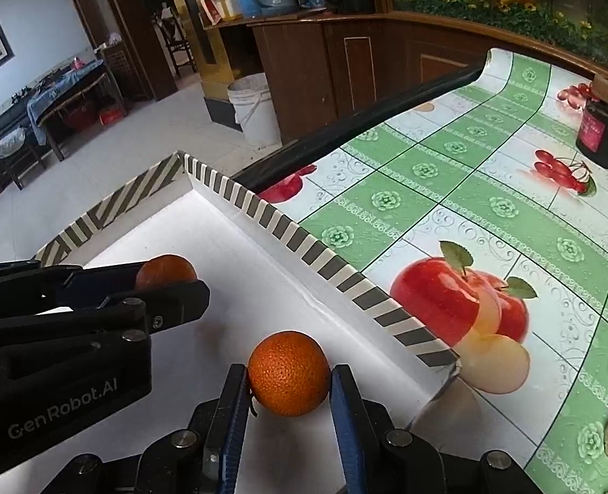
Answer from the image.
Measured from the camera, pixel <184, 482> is 6 cm away.
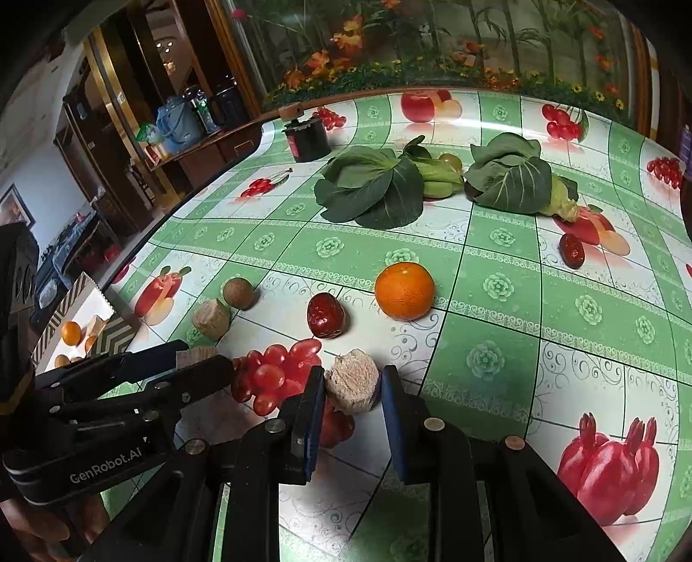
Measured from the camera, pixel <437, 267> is 17 cm away.
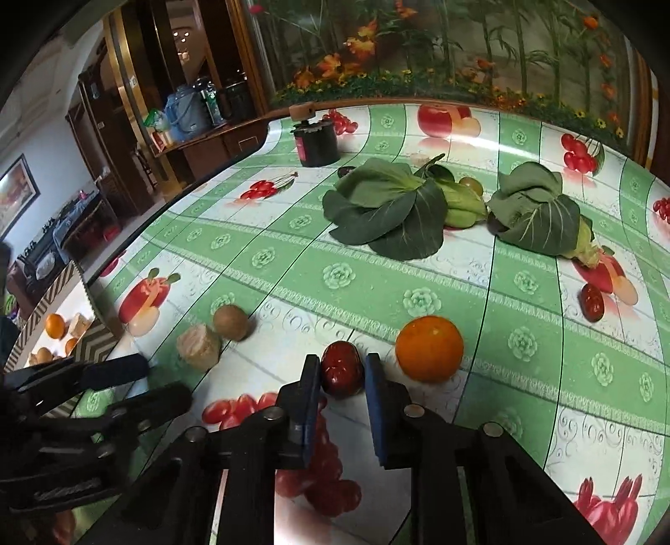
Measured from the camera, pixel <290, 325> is 16 cm away.
